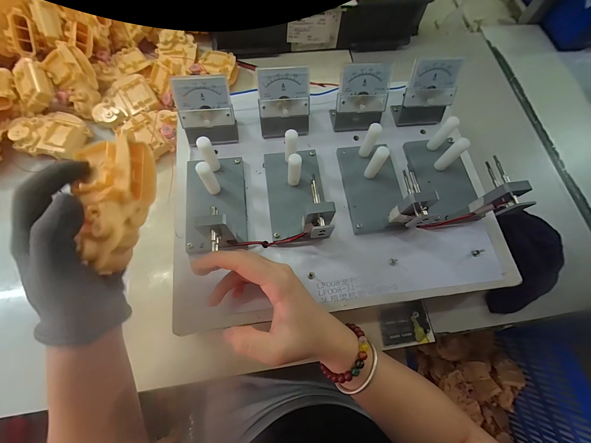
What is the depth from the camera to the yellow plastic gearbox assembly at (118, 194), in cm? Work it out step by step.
Opposite edges: (118, 130), (118, 271)
Actual size across the view ~ 10.0 cm
Size in the image = 271 - 130 = 141 px
Focal length ~ 250 px
Distance from the camera = focal length * actual size / size in the image = 250 * 10.0 / 141 = 17.7 cm
